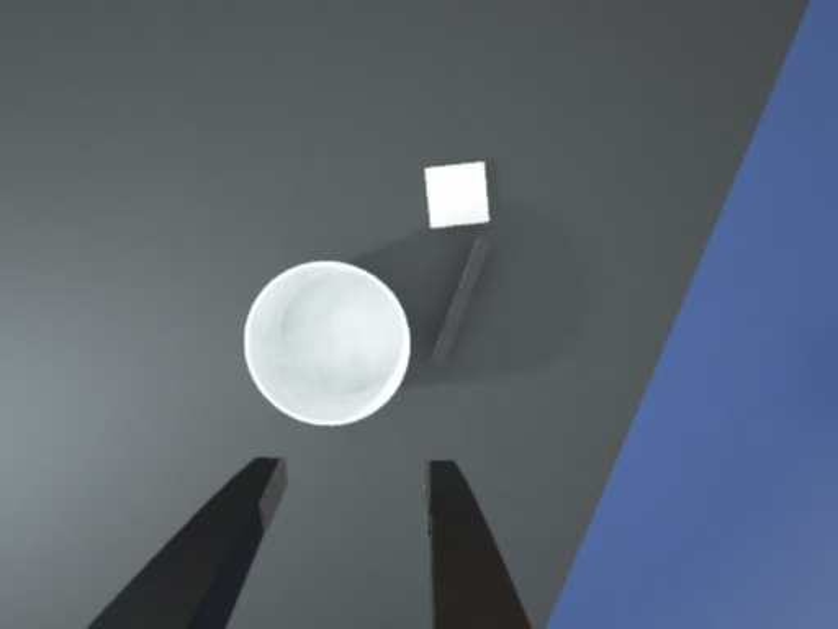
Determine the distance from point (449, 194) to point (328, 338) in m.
0.165
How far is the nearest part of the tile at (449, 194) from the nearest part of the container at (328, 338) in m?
0.065
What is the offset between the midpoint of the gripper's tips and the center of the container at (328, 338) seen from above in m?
0.051
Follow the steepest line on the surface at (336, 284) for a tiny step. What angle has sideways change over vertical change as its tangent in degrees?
90
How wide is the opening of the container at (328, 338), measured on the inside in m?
0.118
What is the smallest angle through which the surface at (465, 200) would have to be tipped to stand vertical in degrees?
90
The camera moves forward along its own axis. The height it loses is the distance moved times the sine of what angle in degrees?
85
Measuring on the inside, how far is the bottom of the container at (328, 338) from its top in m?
0.060
